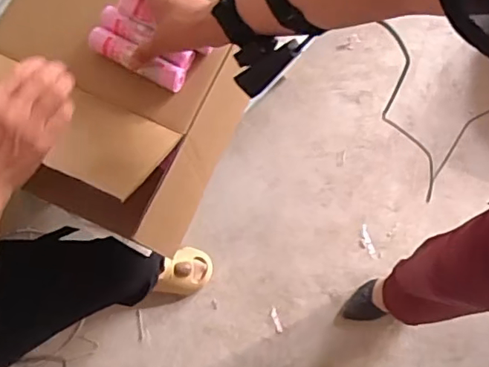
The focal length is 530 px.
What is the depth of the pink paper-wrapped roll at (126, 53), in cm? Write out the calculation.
Edge pixels: (88, 35), (183, 84)
True size ~ 13.1 cm
Size in the image = sqrt((183 - 88)**2 + (84 - 35)**2) = 107 px
Distance from the camera = focal length * true size / size in the image = 530 * 13.1 / 107 = 64.9 cm
